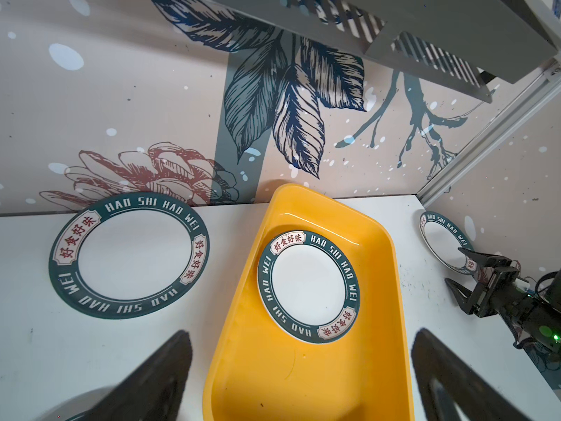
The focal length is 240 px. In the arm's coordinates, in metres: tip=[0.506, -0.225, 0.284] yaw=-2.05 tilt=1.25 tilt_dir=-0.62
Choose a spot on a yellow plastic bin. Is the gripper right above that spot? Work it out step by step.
Yellow plastic bin: at (277, 376)
Going straight down, the gripper lands at: (212, 409)
Error right in the picture ≈ 0.077 m
Error up in the picture ≈ 0.034 m
Picture right, in the arm's axes = (cos(yaw), sin(yaw)) = (cos(-2.05), sin(-2.05)) = (-0.461, -0.887)
Picture up, in the arm's axes = (-sin(yaw), cos(yaw)) = (0.887, -0.461)
Move = error right · picture right + error up · picture up = 0.077 · (-0.461, -0.887) + 0.034 · (0.887, -0.461) = (-0.005, -0.084) m
Goal = tip + move = (0.506, -0.225) + (-0.005, -0.084) = (0.501, -0.309) m
Length of the move = √((-0.005)² + (-0.084)²) = 0.084 m
Lined up (within 0.02 m)? 0.084 ≥ 0.02, so no
